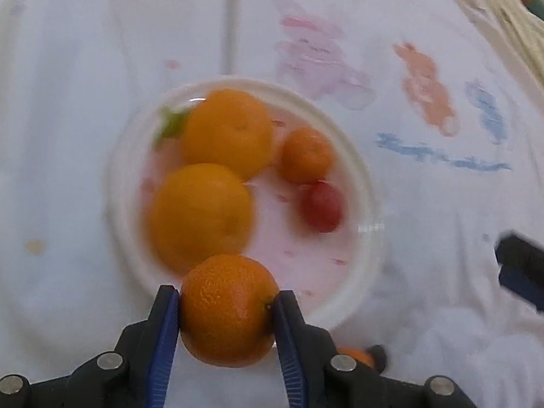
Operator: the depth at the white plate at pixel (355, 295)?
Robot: About 21.6 centimetres.
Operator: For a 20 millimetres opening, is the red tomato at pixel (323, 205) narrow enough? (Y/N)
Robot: N.
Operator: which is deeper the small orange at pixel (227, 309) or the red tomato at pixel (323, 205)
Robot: The red tomato.
